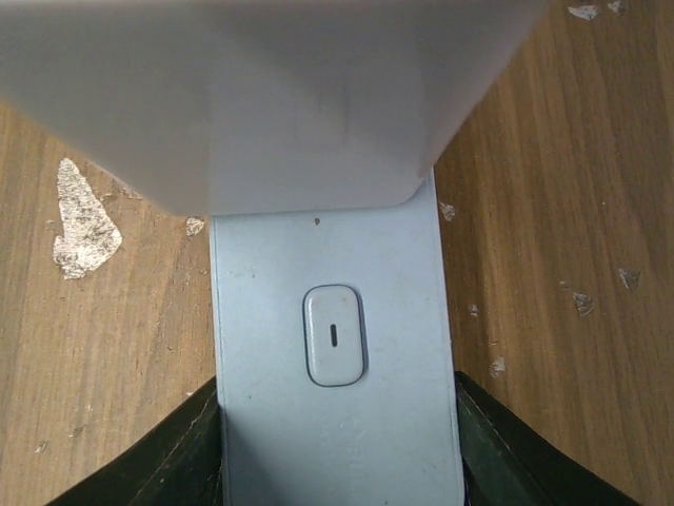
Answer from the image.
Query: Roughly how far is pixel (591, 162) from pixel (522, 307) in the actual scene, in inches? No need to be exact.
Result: 2
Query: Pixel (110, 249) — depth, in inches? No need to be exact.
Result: 4
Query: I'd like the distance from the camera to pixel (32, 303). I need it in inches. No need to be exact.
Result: 4
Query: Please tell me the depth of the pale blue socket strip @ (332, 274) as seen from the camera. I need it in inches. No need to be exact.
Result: 3
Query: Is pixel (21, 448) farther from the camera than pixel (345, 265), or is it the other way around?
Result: pixel (21, 448)
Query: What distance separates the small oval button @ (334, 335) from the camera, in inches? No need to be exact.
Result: 3
